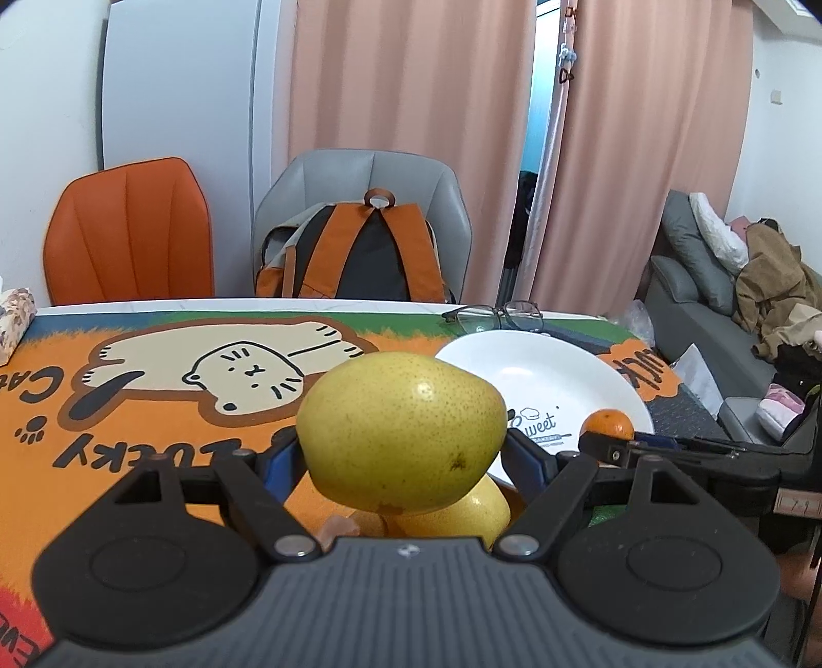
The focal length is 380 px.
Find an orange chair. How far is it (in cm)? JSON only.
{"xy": [129, 232], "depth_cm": 76.1}
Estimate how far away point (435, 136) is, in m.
1.309
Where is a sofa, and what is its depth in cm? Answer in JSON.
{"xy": [720, 309], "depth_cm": 144.9}
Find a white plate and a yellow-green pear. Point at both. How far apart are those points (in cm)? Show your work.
White plate: pixel (544, 369), depth: about 36.6 cm
Yellow-green pear: pixel (401, 431), depth: about 10.9 cm
Offset in the image plane: about 13.9 cm
Depth offset = 36.6 - 10.9 = 25.7 cm
Distance = sqrt(offset in the image plane^2 + depth offset^2) = sqrt(13.9^2 + 25.7^2) = 29.2 cm
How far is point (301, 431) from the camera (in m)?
0.119
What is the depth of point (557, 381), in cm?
35.9
